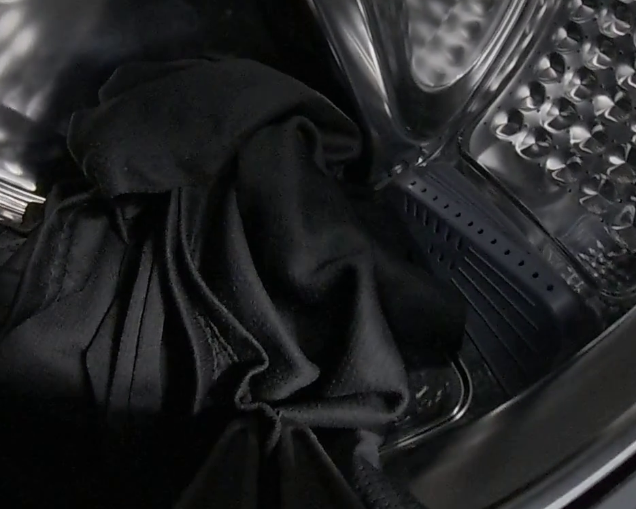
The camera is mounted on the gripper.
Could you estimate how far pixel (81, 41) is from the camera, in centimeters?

Pixel (81, 41) sits about 13.5cm away.

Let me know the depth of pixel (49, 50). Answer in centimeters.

About 13.0cm from the camera.

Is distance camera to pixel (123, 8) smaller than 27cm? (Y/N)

Y

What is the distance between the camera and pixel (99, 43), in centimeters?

The camera is 13.9cm from pixel (99, 43).

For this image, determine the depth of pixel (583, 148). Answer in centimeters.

Maybe 25.4cm.

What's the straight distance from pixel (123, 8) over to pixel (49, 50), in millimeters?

About 45mm.

